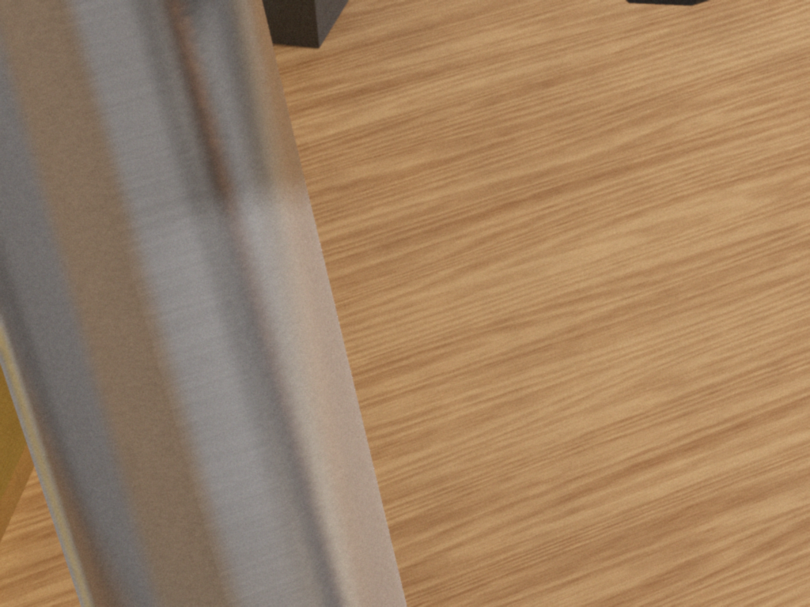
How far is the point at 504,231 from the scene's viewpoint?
73.5cm

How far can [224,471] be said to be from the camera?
276 millimetres

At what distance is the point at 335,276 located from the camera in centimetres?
71.6

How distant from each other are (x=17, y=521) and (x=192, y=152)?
0.389 metres

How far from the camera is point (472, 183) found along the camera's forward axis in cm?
76.5

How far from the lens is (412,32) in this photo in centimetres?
87.8

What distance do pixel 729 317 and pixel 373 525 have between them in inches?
16.02

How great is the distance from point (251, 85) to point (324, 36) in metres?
0.620

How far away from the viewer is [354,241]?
73.5 cm

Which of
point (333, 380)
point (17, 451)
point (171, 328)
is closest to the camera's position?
point (171, 328)

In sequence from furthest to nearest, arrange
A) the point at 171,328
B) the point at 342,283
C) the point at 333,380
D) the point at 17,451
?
1. the point at 342,283
2. the point at 17,451
3. the point at 333,380
4. the point at 171,328

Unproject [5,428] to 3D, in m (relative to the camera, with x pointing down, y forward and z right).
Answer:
(0.052, 0.630, -0.165)

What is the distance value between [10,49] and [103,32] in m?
0.015

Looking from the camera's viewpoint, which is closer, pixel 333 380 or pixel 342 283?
pixel 333 380

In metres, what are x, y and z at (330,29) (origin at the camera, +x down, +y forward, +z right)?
(-0.158, 0.882, -0.043)

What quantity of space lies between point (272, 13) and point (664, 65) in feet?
0.725

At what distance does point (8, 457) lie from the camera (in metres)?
0.617

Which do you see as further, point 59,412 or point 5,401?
point 5,401

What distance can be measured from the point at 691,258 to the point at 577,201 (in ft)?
0.223

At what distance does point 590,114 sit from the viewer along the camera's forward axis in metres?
0.806

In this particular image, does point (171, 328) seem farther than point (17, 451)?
No

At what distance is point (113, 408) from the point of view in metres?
0.270

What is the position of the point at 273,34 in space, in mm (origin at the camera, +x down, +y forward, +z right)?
(-154, 871, -75)
